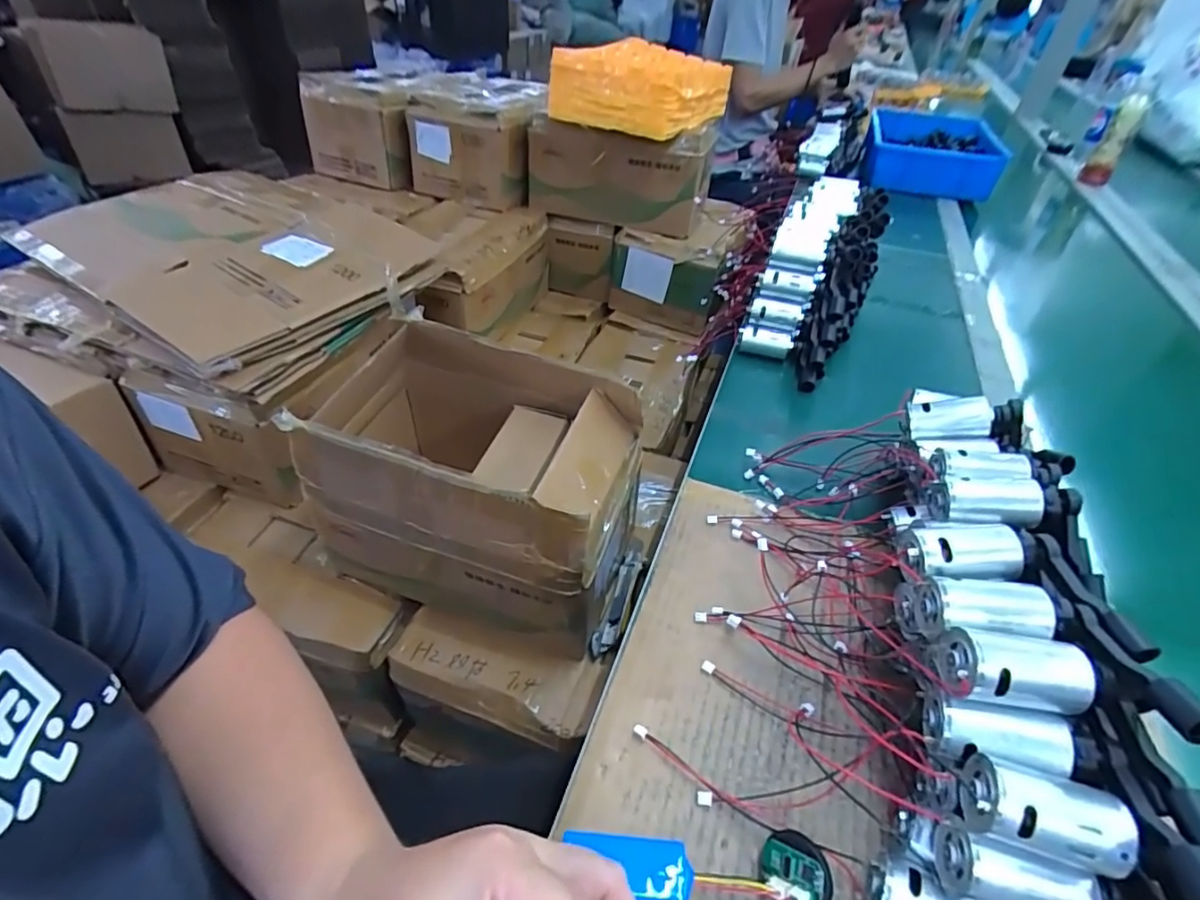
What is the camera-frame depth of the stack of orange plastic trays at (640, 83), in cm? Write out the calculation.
Opposite edges: (549, 70), (725, 108)
Physical size across the view ≈ 33.9 cm
Apparent size = sqrt((725 - 549)^2 + (108 - 70)^2) = 180 px
Focal length ≈ 570 px
Distance from the camera = focal length * physical size / apparent size = 570 * 33.9 / 180 = 107.3 cm
